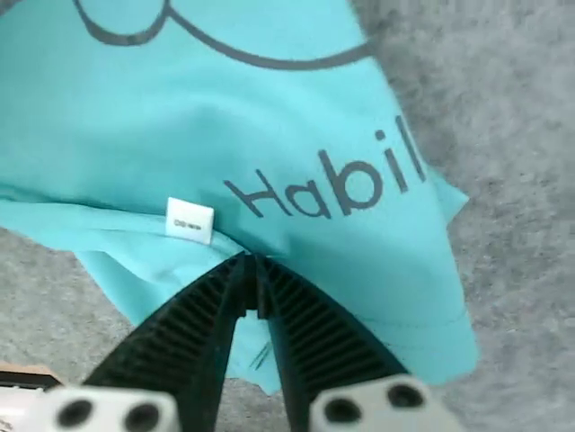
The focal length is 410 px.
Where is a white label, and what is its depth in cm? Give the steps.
Pixel: (190, 220)
Endpoints: (166, 216), (212, 226)
Apparent span = √((212 - 166)² + (226 - 216)²) = 47 px
Actual span ≈ 1.6 cm
Distance from the camera = focal length · actual span / apparent span = 410 · 1.6 / 47 = 14.0 cm
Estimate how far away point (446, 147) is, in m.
0.140
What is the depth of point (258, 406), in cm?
23.4
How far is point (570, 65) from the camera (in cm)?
12.3
